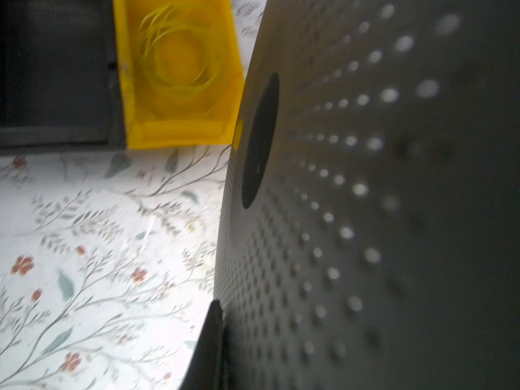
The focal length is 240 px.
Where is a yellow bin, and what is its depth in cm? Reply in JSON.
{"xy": [161, 112], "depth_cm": 29.9}
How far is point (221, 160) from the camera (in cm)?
31.8
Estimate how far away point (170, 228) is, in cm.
28.2
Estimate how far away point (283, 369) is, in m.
0.055
